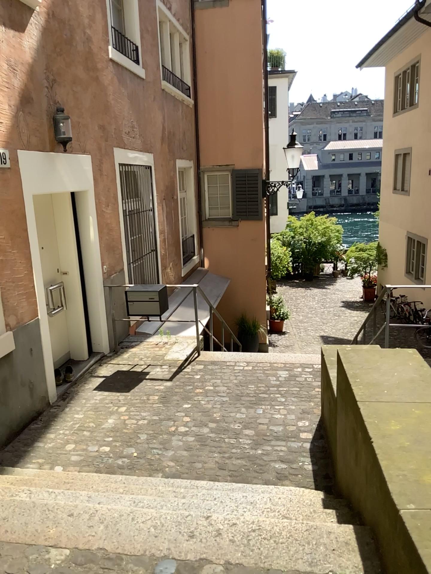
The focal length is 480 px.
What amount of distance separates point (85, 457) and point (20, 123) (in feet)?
9.43

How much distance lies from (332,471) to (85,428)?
84.1 inches

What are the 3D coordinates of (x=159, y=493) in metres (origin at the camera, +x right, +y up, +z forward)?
(-0.31, -1.12, 2.56)

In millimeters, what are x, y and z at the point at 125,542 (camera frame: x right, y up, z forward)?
(-379, -1078, 1997)

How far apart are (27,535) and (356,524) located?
1484 mm

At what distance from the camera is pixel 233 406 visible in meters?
4.57

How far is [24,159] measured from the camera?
449cm

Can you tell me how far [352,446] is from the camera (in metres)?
2.44

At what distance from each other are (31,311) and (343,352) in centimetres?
276

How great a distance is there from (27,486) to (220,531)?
3.69 ft

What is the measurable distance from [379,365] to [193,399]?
236 cm

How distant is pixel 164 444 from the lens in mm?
3898

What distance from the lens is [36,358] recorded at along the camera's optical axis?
4367mm

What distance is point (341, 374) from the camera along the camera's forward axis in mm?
2859

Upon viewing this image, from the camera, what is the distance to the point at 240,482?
10.9 feet

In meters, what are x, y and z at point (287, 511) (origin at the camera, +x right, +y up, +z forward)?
(0.34, -1.09, 2.30)

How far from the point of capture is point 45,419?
4387 millimetres

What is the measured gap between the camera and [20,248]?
13.6 feet
